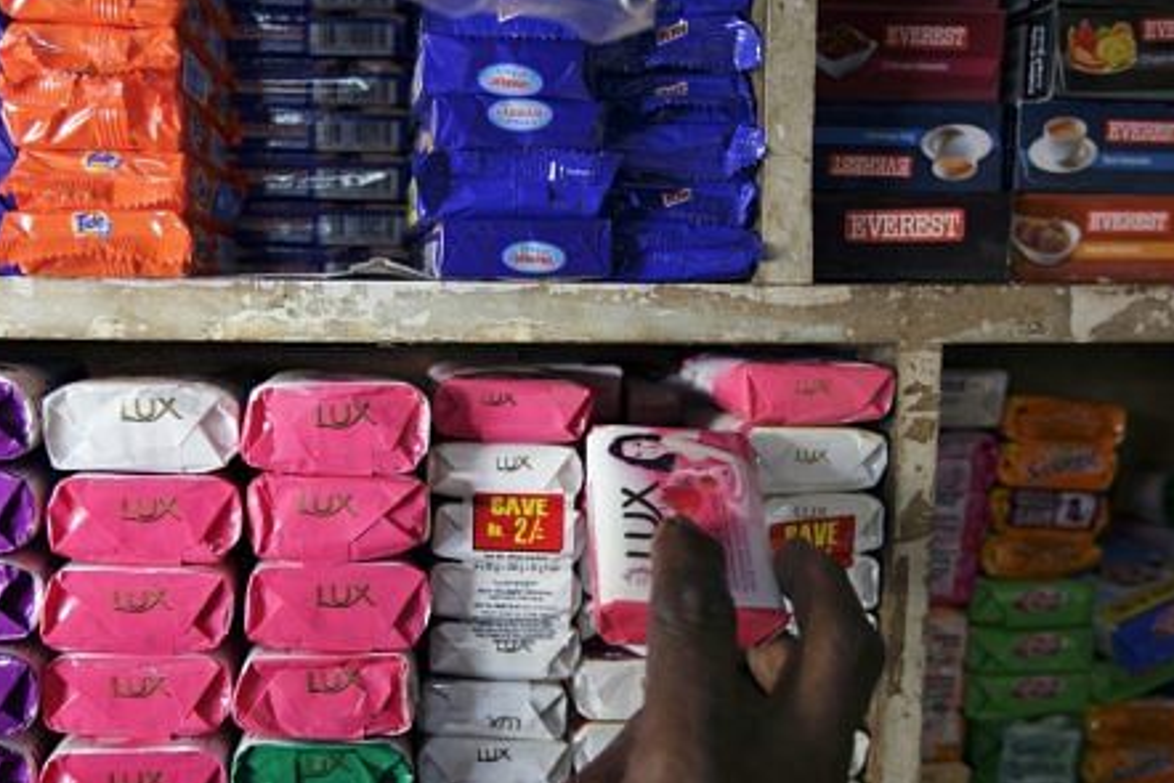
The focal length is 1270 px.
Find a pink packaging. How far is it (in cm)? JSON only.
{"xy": [668, 492], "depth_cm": 47.9}
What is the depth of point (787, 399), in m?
0.526
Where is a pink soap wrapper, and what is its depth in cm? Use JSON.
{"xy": [792, 388], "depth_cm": 52.7}
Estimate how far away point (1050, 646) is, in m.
0.662
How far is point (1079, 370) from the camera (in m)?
0.787
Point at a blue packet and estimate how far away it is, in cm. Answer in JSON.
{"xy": [511, 184], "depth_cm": 53.0}
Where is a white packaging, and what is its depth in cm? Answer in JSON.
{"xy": [142, 426], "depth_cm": 50.6}
